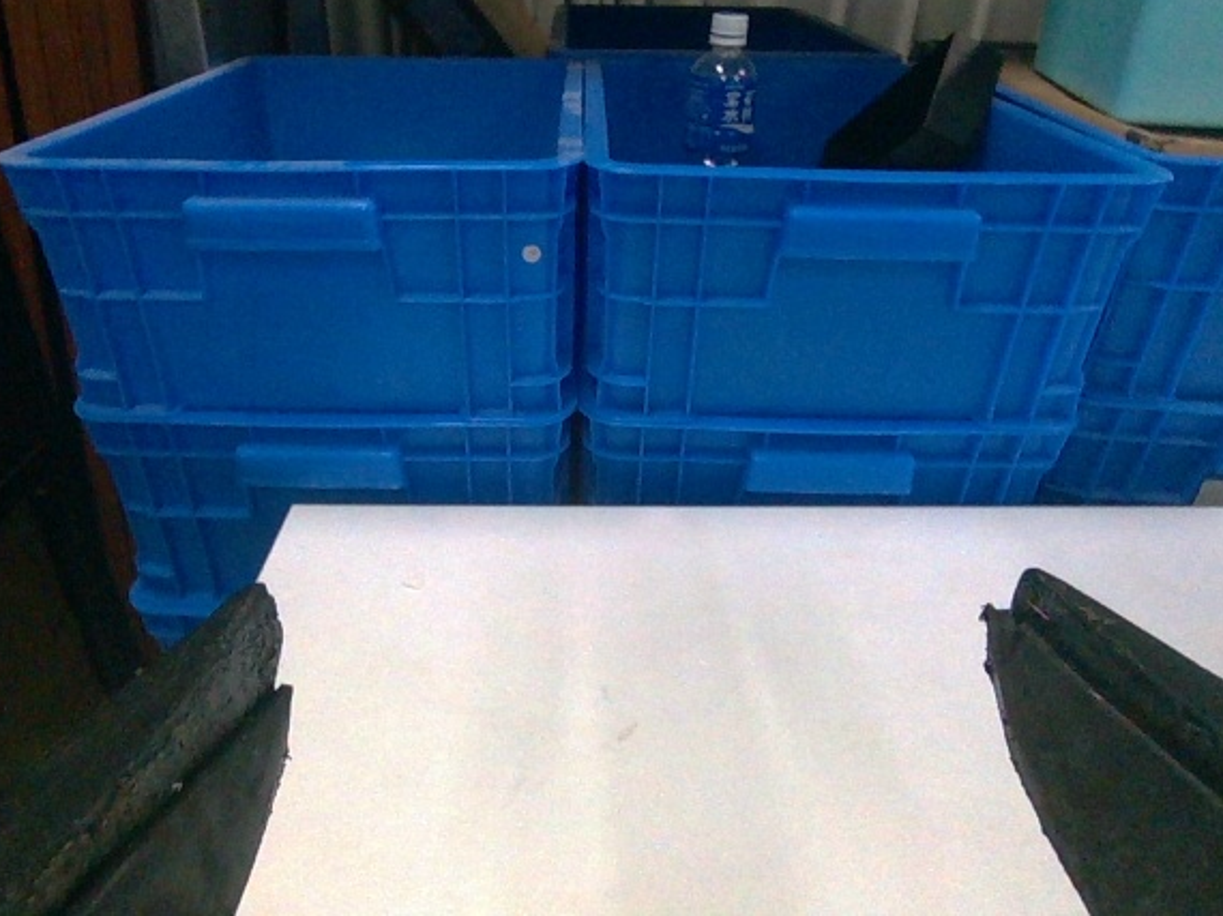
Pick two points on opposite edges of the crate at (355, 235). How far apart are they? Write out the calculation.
True size ≈ 29.5 cm
Opposite edges: (36, 232), (573, 238)
Size in pixels = √((573 - 36)² + (238 - 232)²) = 537 px
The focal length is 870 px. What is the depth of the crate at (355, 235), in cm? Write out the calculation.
Depth = focal length · true size / size in pixels = 870 · 29.5 / 537 = 47.8 cm
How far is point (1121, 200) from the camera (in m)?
0.468
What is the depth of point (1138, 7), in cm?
55.7
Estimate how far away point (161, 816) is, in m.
0.073
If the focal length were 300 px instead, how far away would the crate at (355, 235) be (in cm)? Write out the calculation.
Depth = focal length · true size / size in pixels = 300 · 29.5 / 537 = 16.5 cm
